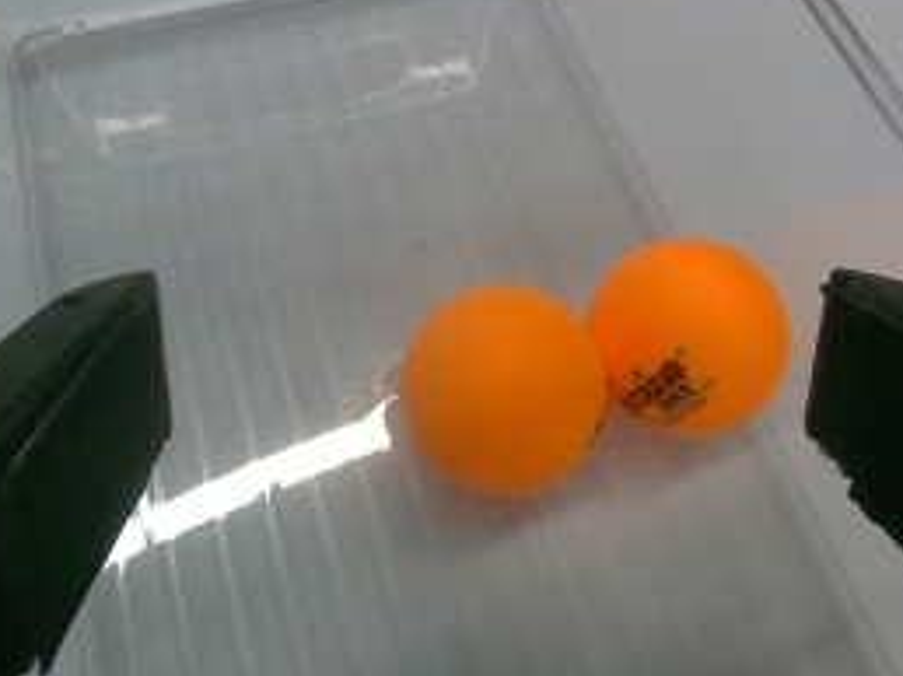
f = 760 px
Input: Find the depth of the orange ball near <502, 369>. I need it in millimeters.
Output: 138 mm
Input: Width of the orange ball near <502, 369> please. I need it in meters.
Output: 0.038 m
